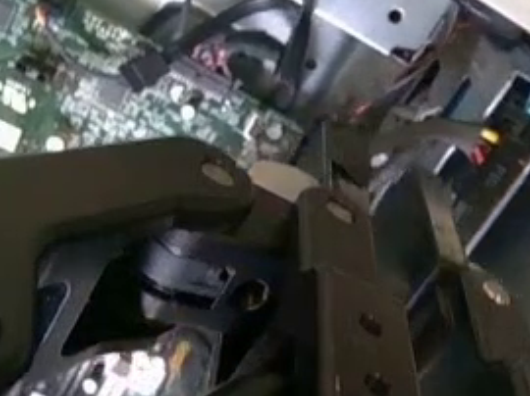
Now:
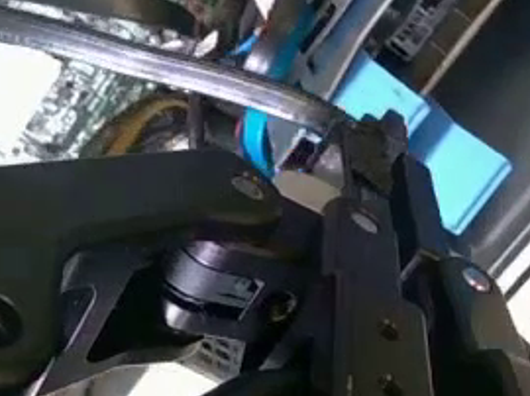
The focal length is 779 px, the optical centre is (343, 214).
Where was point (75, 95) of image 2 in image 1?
hidden
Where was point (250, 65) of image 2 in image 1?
hidden
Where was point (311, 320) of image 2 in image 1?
on the gripper
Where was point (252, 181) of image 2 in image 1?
on the gripper
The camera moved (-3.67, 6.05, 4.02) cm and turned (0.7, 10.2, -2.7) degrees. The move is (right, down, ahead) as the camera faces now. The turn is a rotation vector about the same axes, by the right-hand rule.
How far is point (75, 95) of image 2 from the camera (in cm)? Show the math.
Same point in image 1: hidden, so can't triangulate
Estimated depth ≈ 32.2 cm
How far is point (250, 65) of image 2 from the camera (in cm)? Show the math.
Same point in image 1: hidden, so can't triangulate
Estimated depth ≈ 22.8 cm
